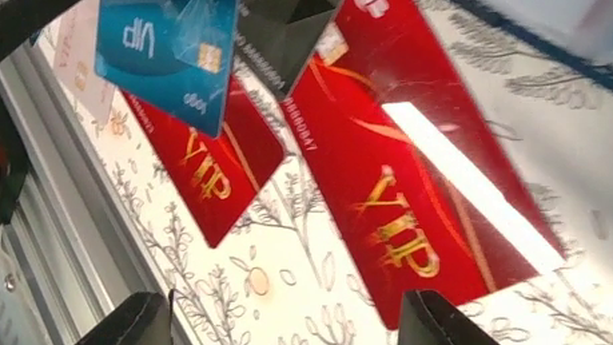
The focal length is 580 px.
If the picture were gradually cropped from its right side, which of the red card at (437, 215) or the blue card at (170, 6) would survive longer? The blue card.
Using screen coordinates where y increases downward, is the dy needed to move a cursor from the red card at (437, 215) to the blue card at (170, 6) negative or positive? Negative.
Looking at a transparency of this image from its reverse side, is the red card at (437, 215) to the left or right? Left.
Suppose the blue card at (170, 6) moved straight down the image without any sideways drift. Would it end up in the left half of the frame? Yes.
